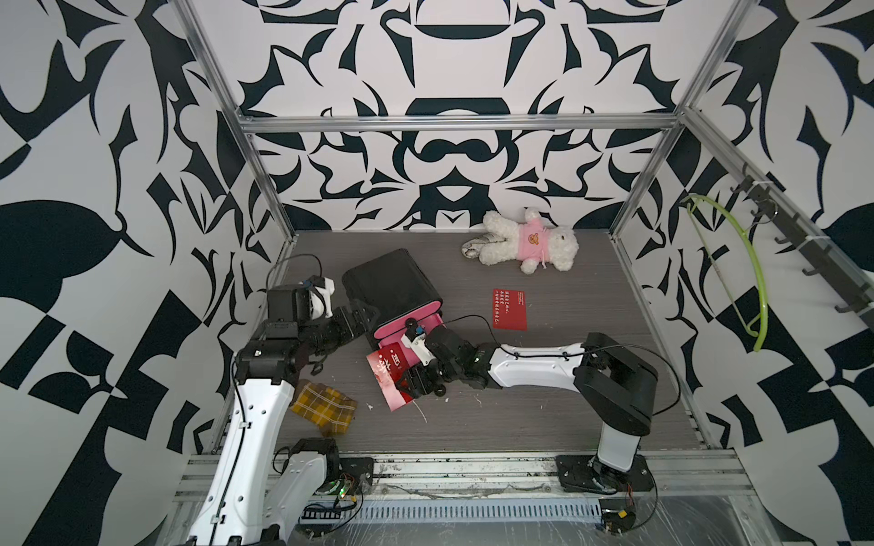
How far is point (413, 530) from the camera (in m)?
0.697
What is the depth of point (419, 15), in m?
0.764
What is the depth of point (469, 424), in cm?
82.8
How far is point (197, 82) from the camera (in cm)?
81.0
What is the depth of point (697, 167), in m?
0.895
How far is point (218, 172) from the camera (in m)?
0.889
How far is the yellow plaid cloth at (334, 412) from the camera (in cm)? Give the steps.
True size: about 9.3 cm
Edge pixels: (316, 408), (353, 415)
Size in pixels = sqrt((353 - 316)^2 + (415 - 408)^2) = 38 px
Focal length: about 350 px
Depth = focal length * true size / size in pixels = 350 * 9.3 / 38 = 85.7 cm
